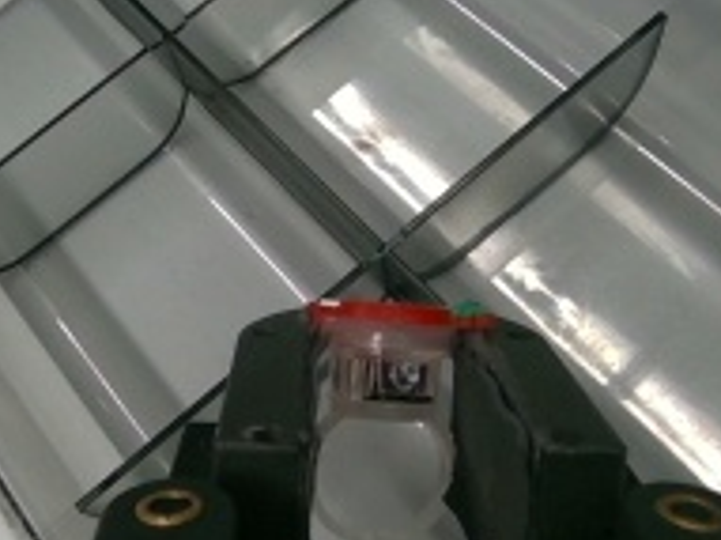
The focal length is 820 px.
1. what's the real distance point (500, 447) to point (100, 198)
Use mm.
112 millimeters
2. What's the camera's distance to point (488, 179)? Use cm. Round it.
13 centimeters
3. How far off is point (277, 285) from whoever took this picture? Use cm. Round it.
15 centimeters
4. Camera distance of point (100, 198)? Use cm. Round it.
16 centimeters
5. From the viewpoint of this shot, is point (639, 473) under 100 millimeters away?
No
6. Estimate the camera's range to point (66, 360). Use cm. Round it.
15 centimeters
